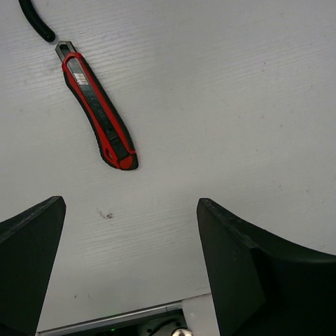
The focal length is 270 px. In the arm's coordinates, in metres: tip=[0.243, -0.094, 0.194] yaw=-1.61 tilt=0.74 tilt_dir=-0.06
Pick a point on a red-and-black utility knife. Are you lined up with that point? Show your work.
Red-and-black utility knife: at (99, 115)
Going straight down, the gripper lands at: (133, 165)
Offset right in the image ~ -0.037 m
Offset up in the image ~ 0.057 m
Image right, in the arm's axes = (cos(yaw), sin(yaw)) = (cos(-1.61), sin(-1.61)) = (-0.039, -0.999)
Image up, in the arm's axes = (-sin(yaw), cos(yaw)) = (0.999, -0.039)
Move = offset right * image right + offset up * image up = -0.037 * (-0.039, -0.999) + 0.057 * (0.999, -0.039) = (0.058, 0.035) m
Target = tip + move = (0.243, -0.094) + (0.058, 0.035) = (0.301, -0.059) m
Distance to move = sqrt(0.058**2 + 0.035**2) = 0.068 m
Lined up (within 0.02 m)? 0.068 >= 0.02, so no
